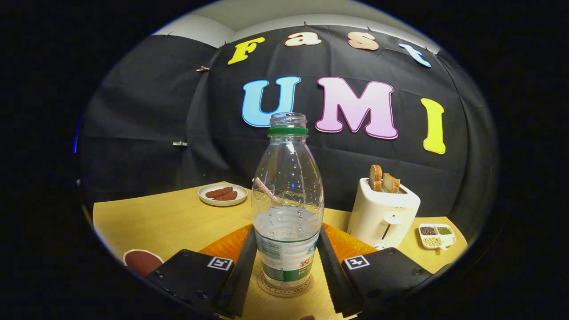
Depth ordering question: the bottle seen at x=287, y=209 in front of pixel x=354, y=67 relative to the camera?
Yes

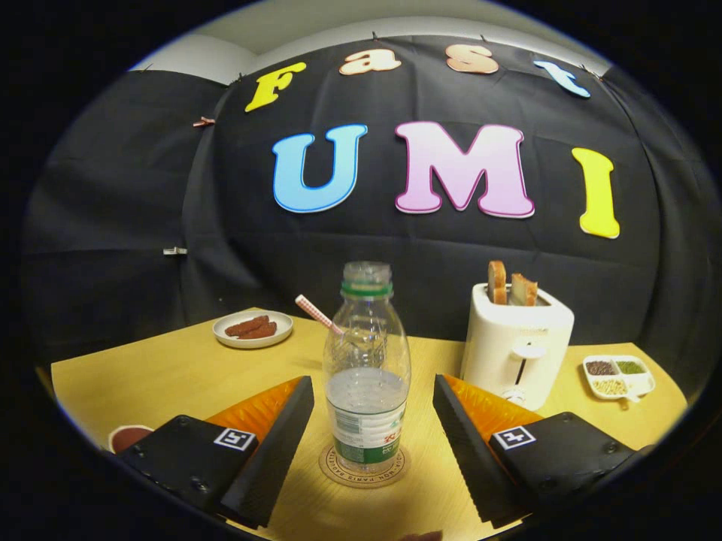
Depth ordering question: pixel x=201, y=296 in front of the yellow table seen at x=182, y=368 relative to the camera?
No

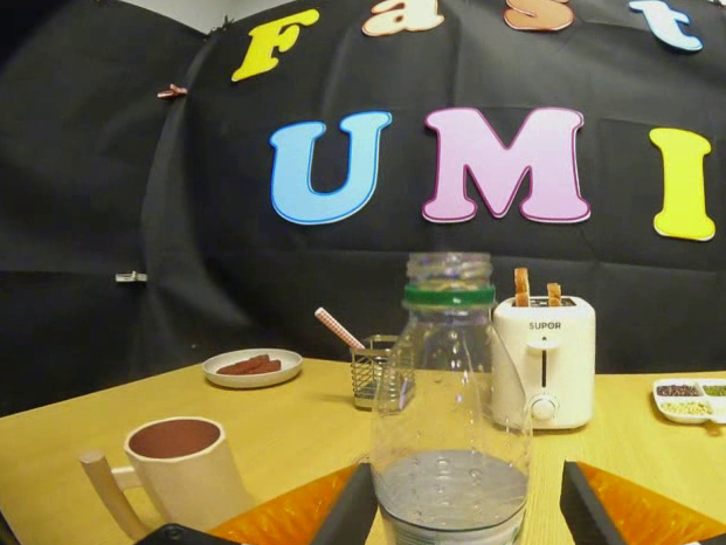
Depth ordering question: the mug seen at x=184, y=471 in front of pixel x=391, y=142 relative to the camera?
Yes

